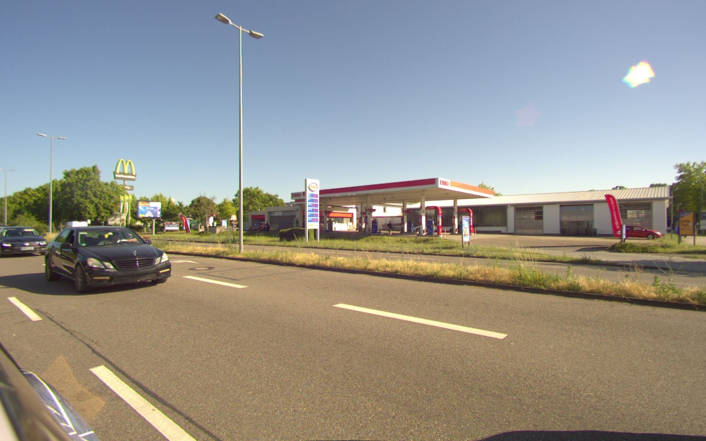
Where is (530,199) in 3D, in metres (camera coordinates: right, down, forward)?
(28.27, -2.93, 56.76)

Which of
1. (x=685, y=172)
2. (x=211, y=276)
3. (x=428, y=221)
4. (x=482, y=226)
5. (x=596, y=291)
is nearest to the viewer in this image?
(x=596, y=291)

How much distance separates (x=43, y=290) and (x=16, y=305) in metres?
2.04

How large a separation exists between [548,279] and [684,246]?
2421cm

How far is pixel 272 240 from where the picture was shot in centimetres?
4245

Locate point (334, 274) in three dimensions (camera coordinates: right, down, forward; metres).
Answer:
(-0.38, 1.61, 10.94)

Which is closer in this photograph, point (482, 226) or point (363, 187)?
point (363, 187)

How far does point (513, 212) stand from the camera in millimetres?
54784

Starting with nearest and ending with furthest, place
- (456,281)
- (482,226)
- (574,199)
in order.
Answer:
(456,281), (574,199), (482,226)

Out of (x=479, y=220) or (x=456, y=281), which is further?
(x=479, y=220)

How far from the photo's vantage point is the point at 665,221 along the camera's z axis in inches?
1713

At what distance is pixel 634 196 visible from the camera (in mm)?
46932

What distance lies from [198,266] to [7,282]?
5.02 meters

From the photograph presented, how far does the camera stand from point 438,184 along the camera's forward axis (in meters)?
37.3

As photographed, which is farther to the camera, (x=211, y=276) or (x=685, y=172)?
(x=685, y=172)

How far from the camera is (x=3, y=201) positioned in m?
61.2

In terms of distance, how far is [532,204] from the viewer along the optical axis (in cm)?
5258

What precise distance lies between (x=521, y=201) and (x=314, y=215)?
34974 millimetres

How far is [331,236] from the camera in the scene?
4328cm

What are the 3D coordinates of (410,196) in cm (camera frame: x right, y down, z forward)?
(829, -286, 4837)

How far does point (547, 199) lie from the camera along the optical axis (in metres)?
54.7

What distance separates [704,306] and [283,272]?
967 cm

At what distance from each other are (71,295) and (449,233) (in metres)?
57.1
